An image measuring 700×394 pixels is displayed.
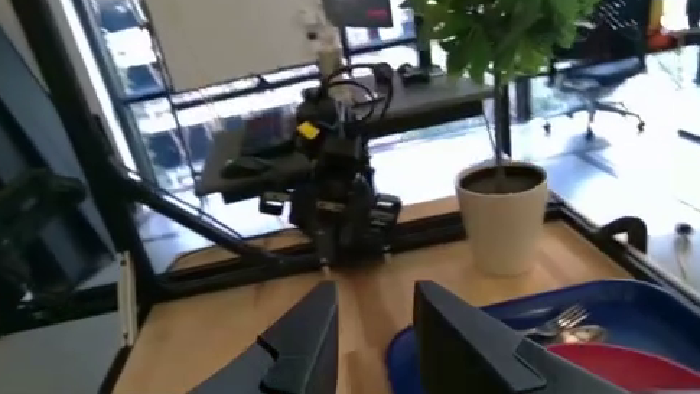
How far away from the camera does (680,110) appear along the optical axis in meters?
3.403

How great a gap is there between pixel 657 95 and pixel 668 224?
63.36 inches

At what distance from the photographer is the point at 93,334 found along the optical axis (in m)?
0.759

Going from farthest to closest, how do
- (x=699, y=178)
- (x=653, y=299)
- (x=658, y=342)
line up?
(x=699, y=178) > (x=653, y=299) > (x=658, y=342)

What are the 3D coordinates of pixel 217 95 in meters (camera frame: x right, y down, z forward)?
(-0.963, -0.727, 3.377)

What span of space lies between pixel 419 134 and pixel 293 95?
223.8 centimetres

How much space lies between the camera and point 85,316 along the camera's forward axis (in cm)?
80.5

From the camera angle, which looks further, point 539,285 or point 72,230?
point 72,230

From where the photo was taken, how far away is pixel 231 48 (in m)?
3.166

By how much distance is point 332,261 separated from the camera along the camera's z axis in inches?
31.72

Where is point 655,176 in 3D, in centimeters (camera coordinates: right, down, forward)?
(180.1, -11.6, 279.0)

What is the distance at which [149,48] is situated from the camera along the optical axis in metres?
3.375

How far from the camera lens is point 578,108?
352.9 cm

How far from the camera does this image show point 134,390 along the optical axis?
0.605m

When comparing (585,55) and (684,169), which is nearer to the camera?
(585,55)

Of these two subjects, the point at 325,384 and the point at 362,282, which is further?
the point at 362,282

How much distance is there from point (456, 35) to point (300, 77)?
9.203ft

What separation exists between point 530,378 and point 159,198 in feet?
2.494

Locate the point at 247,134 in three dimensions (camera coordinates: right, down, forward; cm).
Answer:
(-31.1, -18.6, 140.9)

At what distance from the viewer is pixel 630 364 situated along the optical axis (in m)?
0.473

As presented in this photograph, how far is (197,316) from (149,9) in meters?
2.921

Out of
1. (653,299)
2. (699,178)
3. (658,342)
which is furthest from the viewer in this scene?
(699,178)

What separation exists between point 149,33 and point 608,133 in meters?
3.412
